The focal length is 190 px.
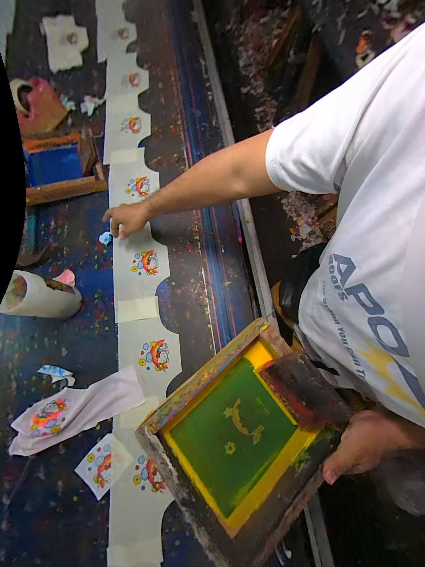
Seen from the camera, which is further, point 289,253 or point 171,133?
point 289,253

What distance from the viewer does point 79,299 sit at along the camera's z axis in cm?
54.7

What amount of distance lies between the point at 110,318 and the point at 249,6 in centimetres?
276.8

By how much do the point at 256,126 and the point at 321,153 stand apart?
2.292 m

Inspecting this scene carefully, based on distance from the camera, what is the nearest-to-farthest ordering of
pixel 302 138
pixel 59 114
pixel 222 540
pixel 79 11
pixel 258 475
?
1. pixel 302 138
2. pixel 222 540
3. pixel 258 475
4. pixel 59 114
5. pixel 79 11

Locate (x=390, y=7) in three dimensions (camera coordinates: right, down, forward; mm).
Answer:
(735, -1138, 802)

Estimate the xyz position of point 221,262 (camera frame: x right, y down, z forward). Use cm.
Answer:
(2.6, -6.5, 58.8)

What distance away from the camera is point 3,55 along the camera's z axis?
2.889ft

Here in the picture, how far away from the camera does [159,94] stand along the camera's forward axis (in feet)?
2.413

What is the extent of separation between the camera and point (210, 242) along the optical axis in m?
0.602

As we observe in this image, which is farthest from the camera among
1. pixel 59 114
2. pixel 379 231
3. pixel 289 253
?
pixel 289 253

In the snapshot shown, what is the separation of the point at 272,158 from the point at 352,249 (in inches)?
6.13

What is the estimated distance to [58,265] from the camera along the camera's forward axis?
58.2cm

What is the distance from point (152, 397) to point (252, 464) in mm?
277

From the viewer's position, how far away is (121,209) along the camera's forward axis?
49.5cm

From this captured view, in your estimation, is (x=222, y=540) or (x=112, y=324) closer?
(x=222, y=540)

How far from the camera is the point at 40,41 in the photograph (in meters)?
0.899

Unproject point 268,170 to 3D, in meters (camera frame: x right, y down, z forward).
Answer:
(0.079, -0.160, 0.276)

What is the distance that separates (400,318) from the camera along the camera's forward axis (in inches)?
7.81

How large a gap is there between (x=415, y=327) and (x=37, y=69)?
1724mm

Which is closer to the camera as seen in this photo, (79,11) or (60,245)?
(60,245)

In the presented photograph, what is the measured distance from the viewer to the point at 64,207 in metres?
0.628

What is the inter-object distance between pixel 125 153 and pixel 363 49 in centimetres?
111.5
